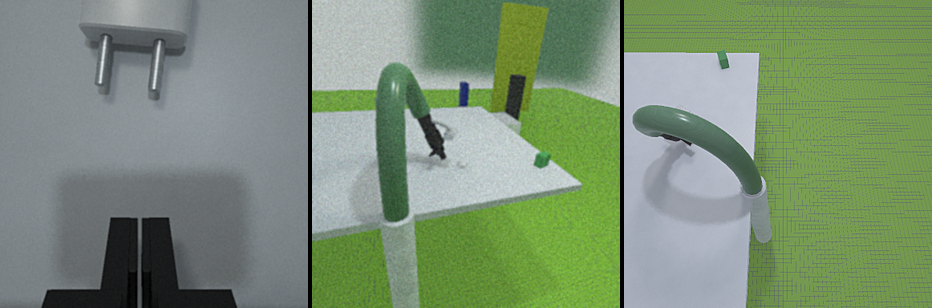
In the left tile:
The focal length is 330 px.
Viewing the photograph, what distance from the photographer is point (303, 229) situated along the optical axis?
12.0cm

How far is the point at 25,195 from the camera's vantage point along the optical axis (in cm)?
12.6

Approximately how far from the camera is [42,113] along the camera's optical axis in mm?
126

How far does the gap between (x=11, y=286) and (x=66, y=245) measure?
1.08 inches

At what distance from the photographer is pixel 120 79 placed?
124 mm

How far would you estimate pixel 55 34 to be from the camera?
0.13 m

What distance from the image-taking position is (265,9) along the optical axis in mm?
121

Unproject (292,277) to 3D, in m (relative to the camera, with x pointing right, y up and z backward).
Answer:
(0.049, -0.044, -0.120)

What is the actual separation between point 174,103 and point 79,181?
0.05 metres

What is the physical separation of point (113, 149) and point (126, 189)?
16 mm

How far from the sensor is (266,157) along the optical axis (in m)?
0.12

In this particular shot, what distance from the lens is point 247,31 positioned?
12.1 centimetres

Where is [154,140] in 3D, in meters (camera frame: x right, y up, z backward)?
(0.000, 0.005, -0.123)

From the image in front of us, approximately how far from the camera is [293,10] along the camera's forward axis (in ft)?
0.40

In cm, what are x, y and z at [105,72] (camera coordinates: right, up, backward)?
(-1.7, 2.8, -11.5)
